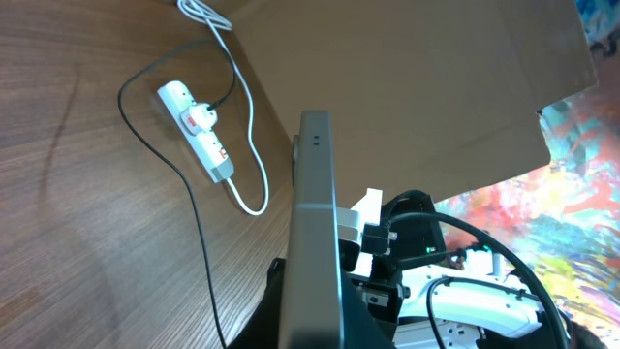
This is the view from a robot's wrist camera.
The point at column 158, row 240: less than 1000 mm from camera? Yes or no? yes
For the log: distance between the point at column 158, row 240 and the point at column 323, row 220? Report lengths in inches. 17.5 in
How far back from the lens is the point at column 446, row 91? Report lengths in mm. 842 mm
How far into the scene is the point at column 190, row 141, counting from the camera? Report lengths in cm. 58.5 cm
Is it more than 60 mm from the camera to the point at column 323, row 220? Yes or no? yes
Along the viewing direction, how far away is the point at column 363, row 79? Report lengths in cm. 88.2 cm
